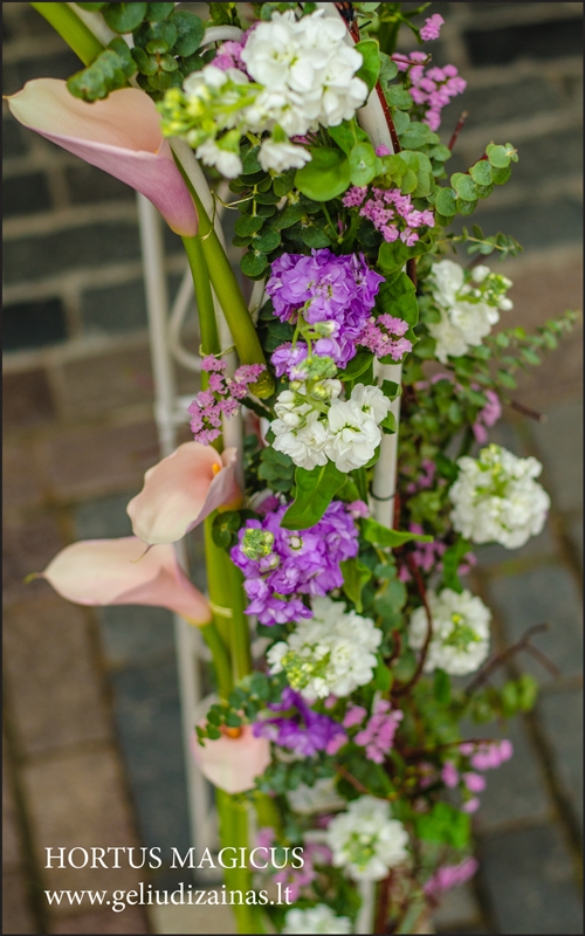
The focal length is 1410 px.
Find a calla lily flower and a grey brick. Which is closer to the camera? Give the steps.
Calla lily flower: pixel (112, 142), depth ≈ 67.9 cm
Grey brick: pixel (155, 751), depth ≈ 140.5 cm
Compare the depths: 67.9 < 140.5
Answer: calla lily flower
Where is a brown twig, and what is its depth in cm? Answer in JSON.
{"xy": [429, 625], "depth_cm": 92.5}
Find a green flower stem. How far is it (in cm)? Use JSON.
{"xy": [231, 295], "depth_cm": 73.0}
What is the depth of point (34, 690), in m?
1.433
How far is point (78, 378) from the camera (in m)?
1.632
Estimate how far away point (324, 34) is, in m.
0.629
